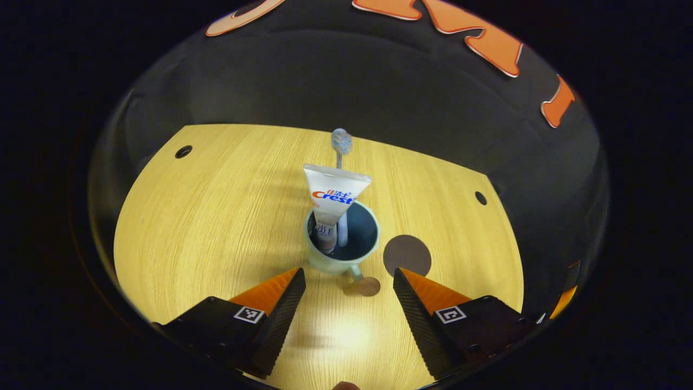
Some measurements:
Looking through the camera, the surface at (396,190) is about 0.38 m away.
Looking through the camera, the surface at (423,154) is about 0.50 m away.
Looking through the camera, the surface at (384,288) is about 0.24 m away.
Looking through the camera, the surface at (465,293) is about 0.25 m away.
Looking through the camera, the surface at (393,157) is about 0.45 m away.
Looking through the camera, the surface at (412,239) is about 0.31 m away.
